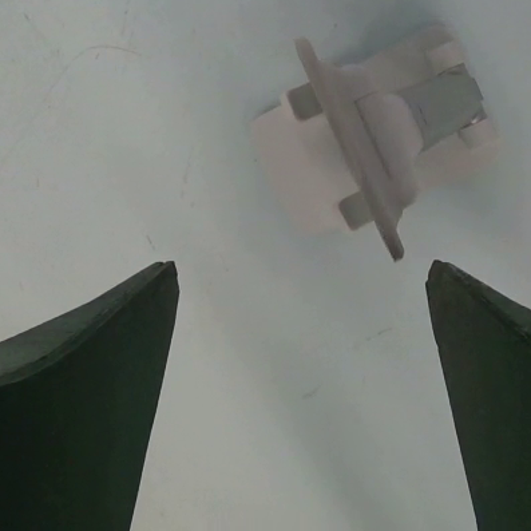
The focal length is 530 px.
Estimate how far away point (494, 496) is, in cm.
9.9
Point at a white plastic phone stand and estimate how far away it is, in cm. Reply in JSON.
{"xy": [377, 130], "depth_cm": 14.8}
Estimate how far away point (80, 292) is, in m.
0.343
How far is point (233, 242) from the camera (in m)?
0.293
